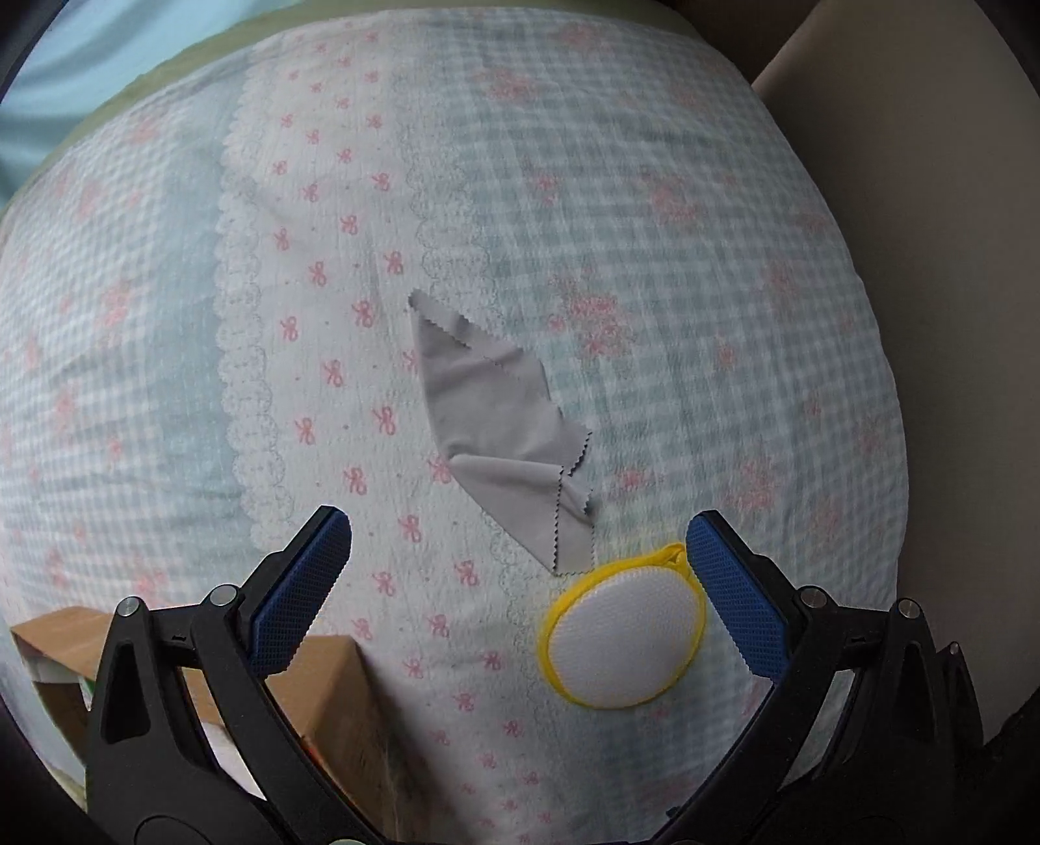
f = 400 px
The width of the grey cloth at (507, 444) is seven centimetres.
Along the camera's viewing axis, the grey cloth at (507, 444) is twenty-two centimetres out.
